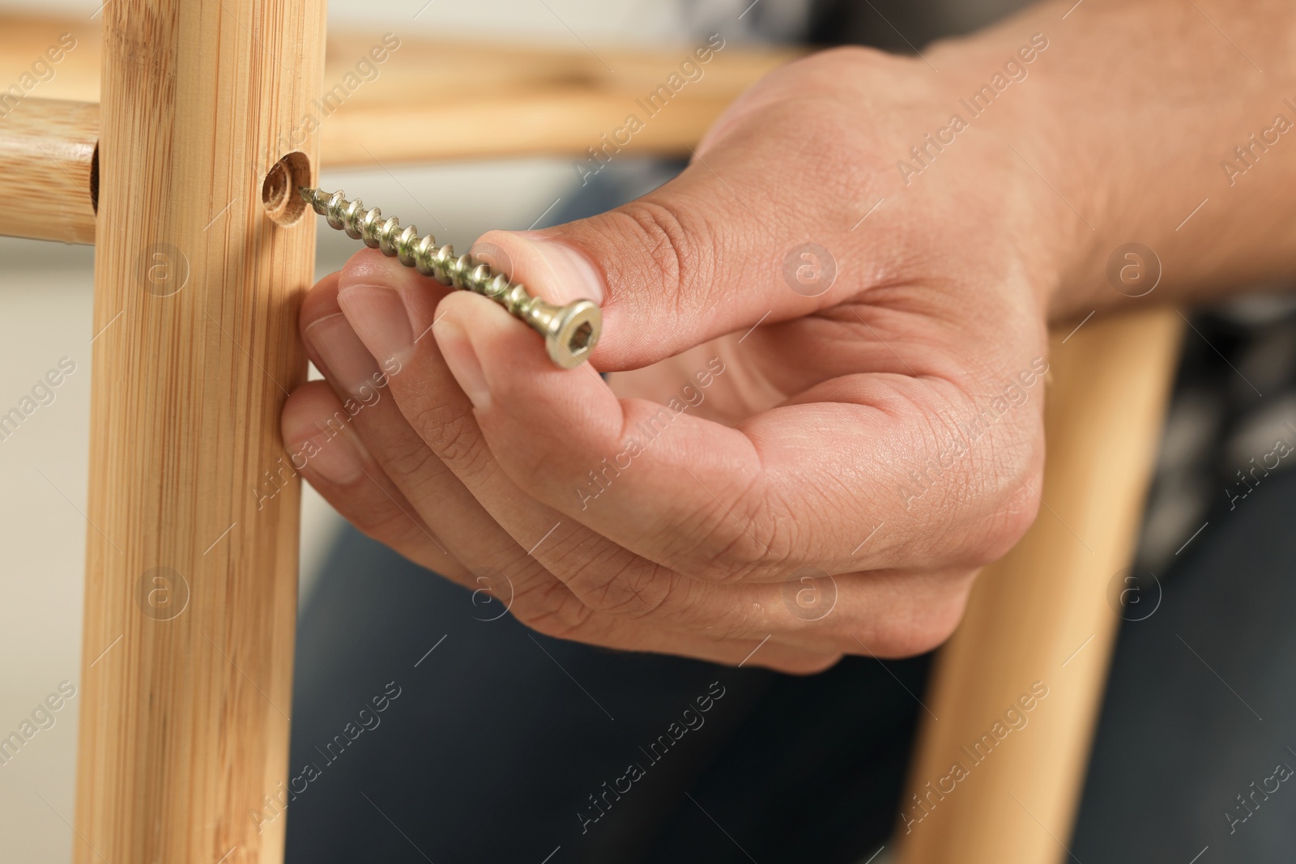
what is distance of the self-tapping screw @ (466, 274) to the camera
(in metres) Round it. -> 0.20 meters
